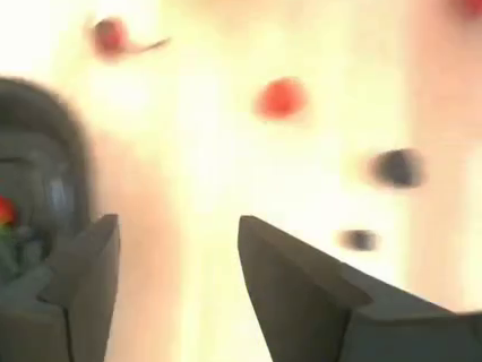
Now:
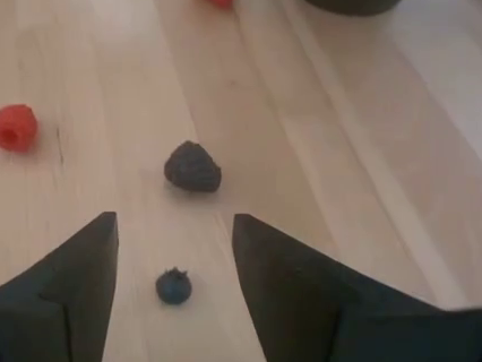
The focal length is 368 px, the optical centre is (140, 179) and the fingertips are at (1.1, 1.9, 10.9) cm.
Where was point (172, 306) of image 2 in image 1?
[364, 251]
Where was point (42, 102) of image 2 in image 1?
[302, 75]
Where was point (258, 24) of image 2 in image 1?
out of view
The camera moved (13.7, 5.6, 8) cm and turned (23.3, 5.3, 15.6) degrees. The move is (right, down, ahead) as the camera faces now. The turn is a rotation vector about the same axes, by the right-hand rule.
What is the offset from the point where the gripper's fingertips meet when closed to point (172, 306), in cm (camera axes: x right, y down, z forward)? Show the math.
Same point in image 1: (364, 251)
Lens distortion: small
With the camera's turn undone = (364, 251) rotated by (-23.3, -5.3, -15.6) degrees = (380, 348)
Shift in x = 380 - 172 = 208 px
Pixels from centre = 380 - 140 = 240 px
Depth = (focal length · move right - pixels from centre · move ahead) / shift = (368 · 13.7 - 240 · 8) / 208 = (5041.6 - 1920) / 208 = 3121.6 / 208 = 15.0 cm
Right of the camera = (x - centre x) · depth / focal length = (172 - 140) · 15.0 / 368 = 1.3 cm
Down from the camera = (y - centre y) · depth / focal length = (306 - 179) · 15.0 / 368 = 5.2 cm
From the fingertips = (right, down, depth) - fingertips = (1.3, 5.2, 15.0) - (1.1, 1.9, 10.9) = (0.2, 3.3, 4.1) cm
Is that point where the fingertips would close? no
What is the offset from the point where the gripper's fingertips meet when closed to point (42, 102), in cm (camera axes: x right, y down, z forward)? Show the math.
Same point in image 1: (302, 75)
Lens distortion: small
With the camera's turn undone = (302, 75) rotated by (-23.3, -5.3, -15.6) degrees = (245, 195)
Shift in x = 245 - 42 = 203 px
Pixels from centre = 245 - 140 = 105 px
Depth = (focal length · move right - pixels from centre · move ahead) / shift = (368 · 13.7 - 105 · 8) / 203 = (5041.6 - 840) / 203 = 4201.6 / 203 = 20.7 cm
Right of the camera = (x - centre x) · depth / focal length = (42 - 140) · 20.7 / 368 = -5.5 cm
Down from the camera = (y - centre y) · depth / focal length = (102 - 179) · 20.7 / 368 = -4.3 cm
From the fingertips = (right, down, depth) - fingertips = (-5.5, -4.3, 20.7) - (1.1, 1.9, 10.9) = (-6.6, -6.2, 9.8) cm
Is that point where the fingertips would close? no
